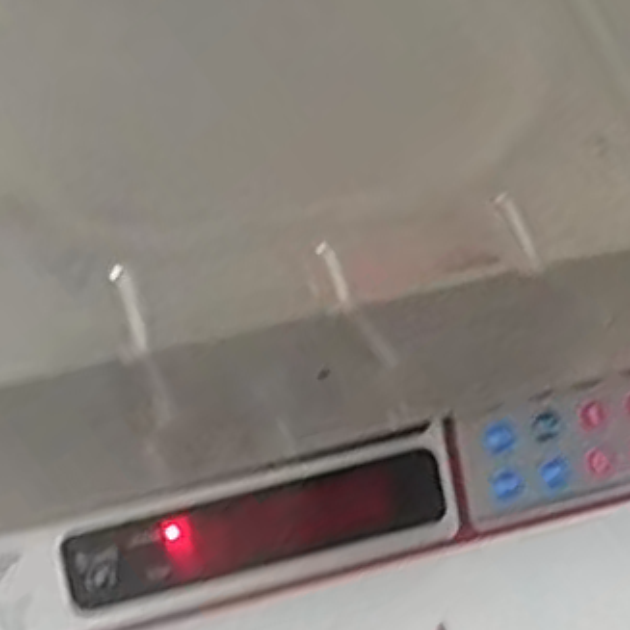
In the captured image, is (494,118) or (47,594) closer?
(47,594)

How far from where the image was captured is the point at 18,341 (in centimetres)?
38.1

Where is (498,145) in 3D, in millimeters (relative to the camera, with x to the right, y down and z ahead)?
(70, -65, 444)

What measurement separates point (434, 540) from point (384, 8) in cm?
21.9

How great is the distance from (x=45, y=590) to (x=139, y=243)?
0.405 feet

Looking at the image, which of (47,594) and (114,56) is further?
(114,56)

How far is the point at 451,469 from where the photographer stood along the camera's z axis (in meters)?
0.426

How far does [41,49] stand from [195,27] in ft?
0.205

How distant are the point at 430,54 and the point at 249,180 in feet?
0.328

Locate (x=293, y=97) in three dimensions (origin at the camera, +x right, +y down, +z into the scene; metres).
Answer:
(-0.008, -0.085, 0.454)

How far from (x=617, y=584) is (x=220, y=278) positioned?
0.195m

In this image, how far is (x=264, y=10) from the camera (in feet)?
1.578

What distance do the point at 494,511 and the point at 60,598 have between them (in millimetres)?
159

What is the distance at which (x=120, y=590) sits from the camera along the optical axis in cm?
40.7

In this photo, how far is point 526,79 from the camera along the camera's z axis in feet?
1.518

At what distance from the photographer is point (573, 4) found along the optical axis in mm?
484

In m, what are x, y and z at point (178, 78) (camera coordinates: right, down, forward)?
(-0.054, -0.093, 0.454)

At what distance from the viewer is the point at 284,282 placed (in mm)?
403

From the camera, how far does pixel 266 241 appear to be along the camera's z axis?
412 mm

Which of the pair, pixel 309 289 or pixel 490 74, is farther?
pixel 490 74

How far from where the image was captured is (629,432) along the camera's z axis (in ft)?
1.455
